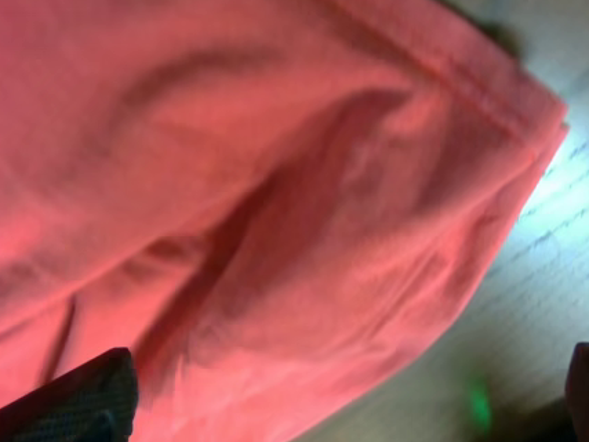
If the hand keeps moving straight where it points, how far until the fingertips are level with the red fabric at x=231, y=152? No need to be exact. 10 centimeters
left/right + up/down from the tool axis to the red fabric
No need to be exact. left 5 centimeters; up 2 centimeters
